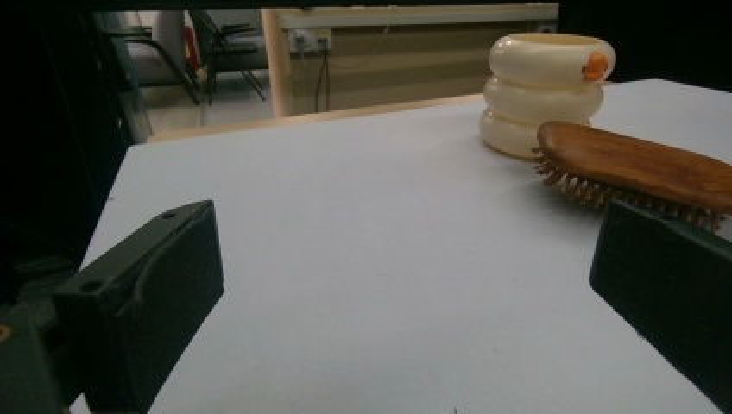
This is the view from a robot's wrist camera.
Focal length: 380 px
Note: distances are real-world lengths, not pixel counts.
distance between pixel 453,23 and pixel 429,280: 5.6 feet.
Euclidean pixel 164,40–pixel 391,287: 11.8 feet.
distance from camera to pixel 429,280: 0.7 feet.
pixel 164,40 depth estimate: 10.1 feet.
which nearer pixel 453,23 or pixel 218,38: Pixel 453,23.
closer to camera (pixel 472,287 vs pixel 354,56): Pixel 472,287.
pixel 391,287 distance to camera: 0.7 feet.
